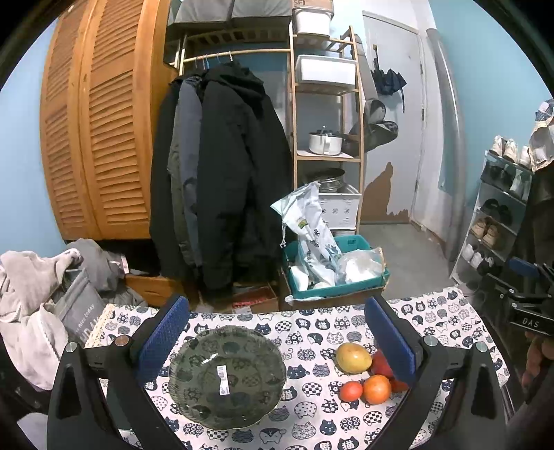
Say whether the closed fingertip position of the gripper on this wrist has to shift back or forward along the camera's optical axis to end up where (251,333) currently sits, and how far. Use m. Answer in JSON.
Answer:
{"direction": "forward", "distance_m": 0.297}

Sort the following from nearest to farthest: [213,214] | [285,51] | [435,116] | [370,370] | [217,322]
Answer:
[370,370]
[217,322]
[213,214]
[285,51]
[435,116]

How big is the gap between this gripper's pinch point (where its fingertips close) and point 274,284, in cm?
80.5

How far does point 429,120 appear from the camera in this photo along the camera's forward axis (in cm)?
131.1

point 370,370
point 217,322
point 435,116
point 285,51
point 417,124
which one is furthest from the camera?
point 417,124

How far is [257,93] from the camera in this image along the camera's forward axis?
640 millimetres

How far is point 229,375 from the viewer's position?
1.249 ft

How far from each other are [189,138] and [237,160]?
16.5cm

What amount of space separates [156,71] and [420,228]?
2211 mm

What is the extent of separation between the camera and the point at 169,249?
2.214 feet

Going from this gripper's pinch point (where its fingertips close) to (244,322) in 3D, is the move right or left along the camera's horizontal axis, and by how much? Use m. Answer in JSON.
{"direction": "left", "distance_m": 0.077}

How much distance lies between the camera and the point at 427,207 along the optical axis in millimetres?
1600

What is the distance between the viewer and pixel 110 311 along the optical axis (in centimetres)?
47.0

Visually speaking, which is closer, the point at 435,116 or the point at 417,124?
the point at 435,116

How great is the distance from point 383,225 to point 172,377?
1950 millimetres

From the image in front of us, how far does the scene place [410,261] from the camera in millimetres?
1317

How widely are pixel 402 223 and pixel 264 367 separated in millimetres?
1967

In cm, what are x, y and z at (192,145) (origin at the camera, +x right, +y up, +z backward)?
(-24.7, 26.4, -56.2)

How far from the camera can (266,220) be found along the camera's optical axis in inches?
27.55

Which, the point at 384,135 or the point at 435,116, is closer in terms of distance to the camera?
the point at 384,135

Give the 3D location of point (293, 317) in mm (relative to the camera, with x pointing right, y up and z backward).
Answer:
(44, -207, -494)

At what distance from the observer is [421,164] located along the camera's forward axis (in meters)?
1.55

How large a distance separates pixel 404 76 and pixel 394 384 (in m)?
2.05

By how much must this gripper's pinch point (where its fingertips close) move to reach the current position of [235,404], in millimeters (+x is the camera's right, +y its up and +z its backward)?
(-78, -306, -187)

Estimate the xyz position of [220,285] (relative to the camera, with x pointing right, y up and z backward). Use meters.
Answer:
(-0.187, -0.175, -0.696)

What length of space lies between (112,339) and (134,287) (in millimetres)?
543
